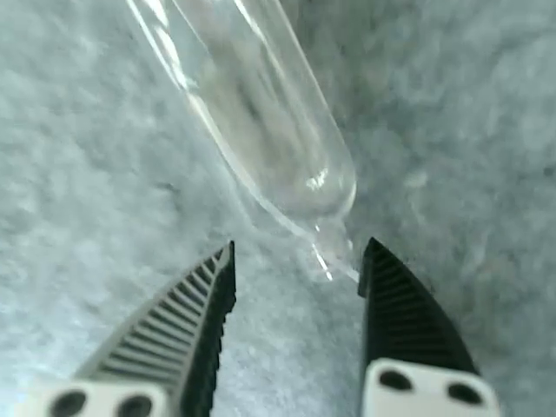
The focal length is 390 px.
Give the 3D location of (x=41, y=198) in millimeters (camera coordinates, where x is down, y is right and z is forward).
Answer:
(-5, -94, 157)

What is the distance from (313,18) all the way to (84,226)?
0.383 feet

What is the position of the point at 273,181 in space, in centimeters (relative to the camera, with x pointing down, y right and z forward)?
(-1.1, -0.1, 14.4)

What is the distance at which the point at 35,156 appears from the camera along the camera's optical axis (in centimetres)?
15.2

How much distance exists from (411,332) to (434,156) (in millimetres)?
72

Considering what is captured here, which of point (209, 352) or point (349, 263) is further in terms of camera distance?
point (349, 263)

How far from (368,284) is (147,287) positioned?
0.096 metres

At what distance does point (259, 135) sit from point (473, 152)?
76mm

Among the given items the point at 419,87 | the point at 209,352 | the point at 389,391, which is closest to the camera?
the point at 389,391

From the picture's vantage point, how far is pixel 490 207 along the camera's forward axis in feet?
0.471

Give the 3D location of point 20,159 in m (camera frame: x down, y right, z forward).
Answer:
(-0.020, -0.100, 0.153)

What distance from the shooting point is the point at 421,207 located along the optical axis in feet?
0.475

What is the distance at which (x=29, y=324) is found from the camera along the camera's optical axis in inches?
6.85

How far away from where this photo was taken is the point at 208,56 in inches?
5.33

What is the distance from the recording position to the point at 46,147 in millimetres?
151

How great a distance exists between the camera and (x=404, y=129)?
138 millimetres

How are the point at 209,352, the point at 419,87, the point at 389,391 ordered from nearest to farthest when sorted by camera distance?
1. the point at 389,391
2. the point at 209,352
3. the point at 419,87

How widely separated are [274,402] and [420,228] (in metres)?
0.099

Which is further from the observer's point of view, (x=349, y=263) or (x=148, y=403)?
(x=349, y=263)

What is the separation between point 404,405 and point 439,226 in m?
0.091

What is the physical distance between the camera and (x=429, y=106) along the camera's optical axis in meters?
0.135

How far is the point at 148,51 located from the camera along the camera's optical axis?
137 millimetres

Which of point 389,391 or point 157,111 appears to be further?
point 157,111
